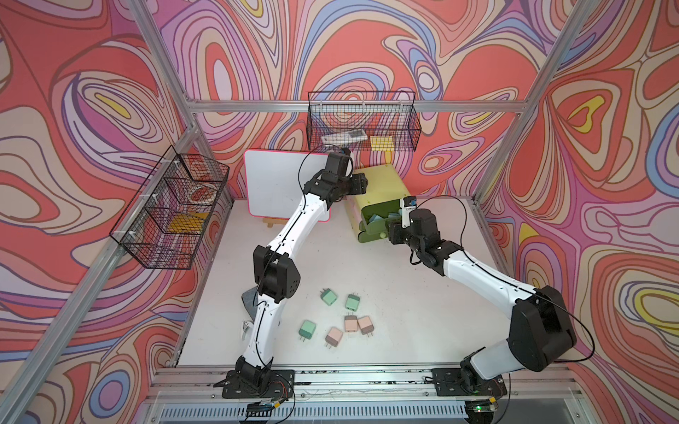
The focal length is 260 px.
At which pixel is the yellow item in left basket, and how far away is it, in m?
(180, 222), 0.727 m
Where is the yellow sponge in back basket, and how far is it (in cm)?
(387, 142), 92.7 cm
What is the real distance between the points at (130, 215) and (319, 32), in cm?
73.7
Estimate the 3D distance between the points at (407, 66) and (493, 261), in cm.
78.1
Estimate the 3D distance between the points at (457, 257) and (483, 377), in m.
0.303
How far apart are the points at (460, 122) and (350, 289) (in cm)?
75.0
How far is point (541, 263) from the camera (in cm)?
86.3
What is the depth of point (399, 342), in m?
0.830
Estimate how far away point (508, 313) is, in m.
0.478
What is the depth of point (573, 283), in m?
0.744
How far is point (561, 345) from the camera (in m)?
0.448
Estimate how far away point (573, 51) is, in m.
0.752
